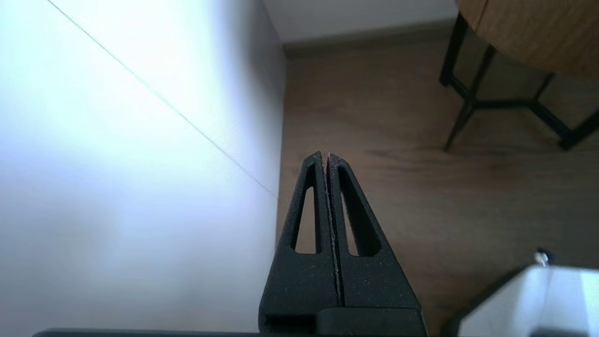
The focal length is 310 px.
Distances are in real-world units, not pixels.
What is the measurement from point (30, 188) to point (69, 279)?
94mm

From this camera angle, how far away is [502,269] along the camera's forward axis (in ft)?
2.27

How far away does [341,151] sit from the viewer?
894 mm

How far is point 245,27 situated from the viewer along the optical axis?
27.90 inches

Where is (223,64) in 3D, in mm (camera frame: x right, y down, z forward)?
(-151, -218, 596)

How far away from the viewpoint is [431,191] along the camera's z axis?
786 millimetres

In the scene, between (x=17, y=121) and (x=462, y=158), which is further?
(x=462, y=158)

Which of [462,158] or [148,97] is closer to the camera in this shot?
[148,97]

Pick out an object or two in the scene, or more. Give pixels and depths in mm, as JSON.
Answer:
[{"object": "white wall panel", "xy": [116, 163], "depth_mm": 344}]

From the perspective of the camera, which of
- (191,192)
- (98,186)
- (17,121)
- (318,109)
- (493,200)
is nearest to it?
(17,121)

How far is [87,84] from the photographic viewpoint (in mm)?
312

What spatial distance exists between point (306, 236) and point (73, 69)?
68.0cm

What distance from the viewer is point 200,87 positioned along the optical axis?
515 millimetres

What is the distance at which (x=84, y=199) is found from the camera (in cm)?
30.5

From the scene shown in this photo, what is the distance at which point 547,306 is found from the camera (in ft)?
1.47

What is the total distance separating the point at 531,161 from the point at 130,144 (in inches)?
33.92

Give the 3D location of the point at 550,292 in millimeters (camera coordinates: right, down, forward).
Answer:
(374, 176, 450)

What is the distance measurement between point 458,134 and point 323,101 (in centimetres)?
39.5
